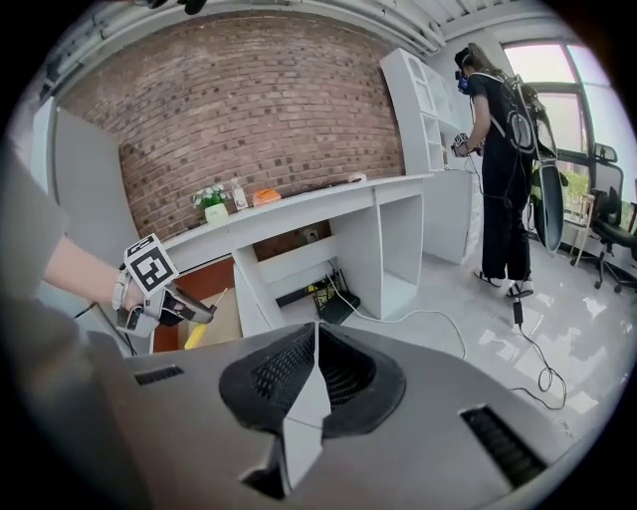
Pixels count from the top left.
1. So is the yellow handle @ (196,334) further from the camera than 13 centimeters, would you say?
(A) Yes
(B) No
(A)
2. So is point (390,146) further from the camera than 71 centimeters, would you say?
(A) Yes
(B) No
(A)
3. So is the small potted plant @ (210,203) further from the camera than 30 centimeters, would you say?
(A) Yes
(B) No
(A)
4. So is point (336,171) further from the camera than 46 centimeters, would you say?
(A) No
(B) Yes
(B)
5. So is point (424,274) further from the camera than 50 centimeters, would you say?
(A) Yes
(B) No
(A)
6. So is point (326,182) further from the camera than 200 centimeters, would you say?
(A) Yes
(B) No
(B)
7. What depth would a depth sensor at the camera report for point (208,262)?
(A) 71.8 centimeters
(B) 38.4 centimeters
(B)
